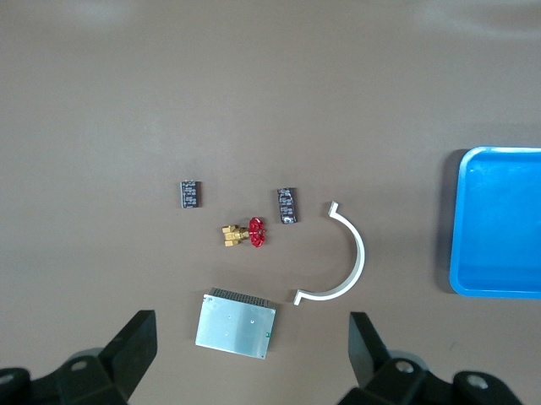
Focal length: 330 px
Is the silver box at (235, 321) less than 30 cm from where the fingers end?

No

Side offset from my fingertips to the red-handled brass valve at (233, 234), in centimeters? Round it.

For the red-handled brass valve at (233, 234): 6 cm to the left.

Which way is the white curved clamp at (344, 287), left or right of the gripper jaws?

right

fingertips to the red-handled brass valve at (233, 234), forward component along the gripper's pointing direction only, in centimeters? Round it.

About 41 cm, forward only.

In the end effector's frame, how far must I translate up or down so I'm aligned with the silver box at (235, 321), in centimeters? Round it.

The TCP, moving up or down in the gripper's frame to center on the silver box at (235, 321), needs to go 18 cm down.

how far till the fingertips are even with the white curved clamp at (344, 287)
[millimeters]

410 mm in the pointing direction.

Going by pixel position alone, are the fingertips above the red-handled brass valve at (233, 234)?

No.

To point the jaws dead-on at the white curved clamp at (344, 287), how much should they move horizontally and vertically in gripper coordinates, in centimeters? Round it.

The in-plane displacement from the gripper axis to the white curved clamp at (344, 287) amounts to 14 cm to the right and 12 cm down.

